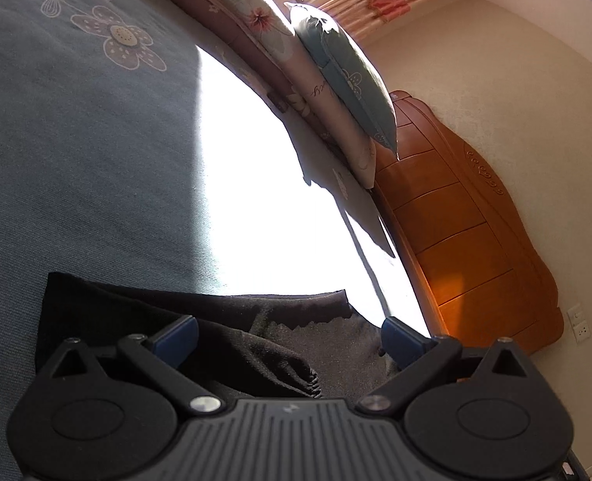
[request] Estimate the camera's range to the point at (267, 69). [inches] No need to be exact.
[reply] 32
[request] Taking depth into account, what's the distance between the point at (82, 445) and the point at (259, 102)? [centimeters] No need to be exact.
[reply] 71
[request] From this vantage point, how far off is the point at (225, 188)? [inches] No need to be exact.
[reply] 13
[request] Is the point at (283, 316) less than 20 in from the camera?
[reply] yes
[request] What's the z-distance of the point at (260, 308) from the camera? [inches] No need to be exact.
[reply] 10
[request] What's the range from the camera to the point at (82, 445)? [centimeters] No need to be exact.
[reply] 4
